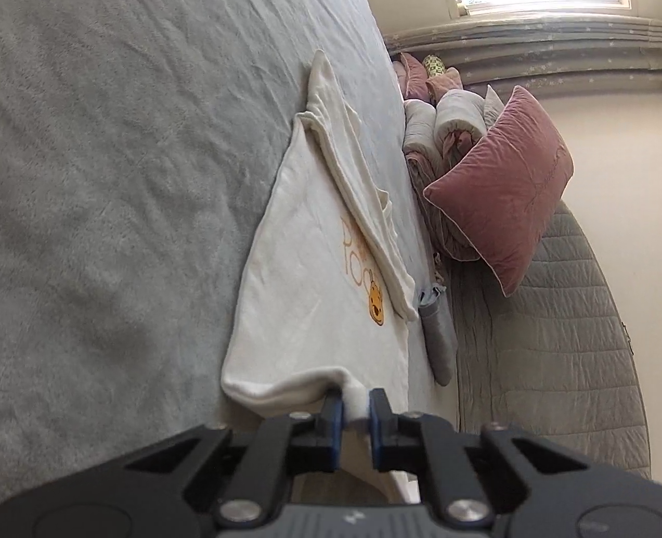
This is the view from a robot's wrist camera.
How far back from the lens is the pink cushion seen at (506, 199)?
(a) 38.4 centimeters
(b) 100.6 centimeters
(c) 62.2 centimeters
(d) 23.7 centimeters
(b) 100.6 centimeters
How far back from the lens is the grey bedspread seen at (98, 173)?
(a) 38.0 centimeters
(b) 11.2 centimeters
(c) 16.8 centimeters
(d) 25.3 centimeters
(b) 11.2 centimeters
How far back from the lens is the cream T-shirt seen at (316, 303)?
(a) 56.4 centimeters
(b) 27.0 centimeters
(b) 27.0 centimeters
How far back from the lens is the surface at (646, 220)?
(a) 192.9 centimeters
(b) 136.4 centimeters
(b) 136.4 centimeters
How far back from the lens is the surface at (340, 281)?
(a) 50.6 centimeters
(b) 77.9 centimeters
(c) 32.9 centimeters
(c) 32.9 centimeters
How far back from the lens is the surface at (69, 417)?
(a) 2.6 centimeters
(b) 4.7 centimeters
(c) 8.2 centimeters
(c) 8.2 centimeters
